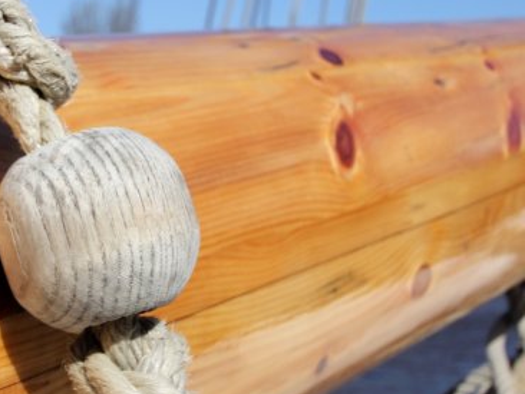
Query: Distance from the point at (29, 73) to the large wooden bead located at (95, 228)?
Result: 8.0 centimetres.
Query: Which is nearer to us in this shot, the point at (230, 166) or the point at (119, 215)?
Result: The point at (119, 215).
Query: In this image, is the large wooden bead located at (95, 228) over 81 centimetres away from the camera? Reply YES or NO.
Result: NO.
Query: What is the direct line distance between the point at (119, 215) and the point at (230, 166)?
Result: 16.7 centimetres.
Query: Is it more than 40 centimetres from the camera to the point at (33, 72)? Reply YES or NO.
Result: YES.
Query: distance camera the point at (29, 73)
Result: 64.2 centimetres.
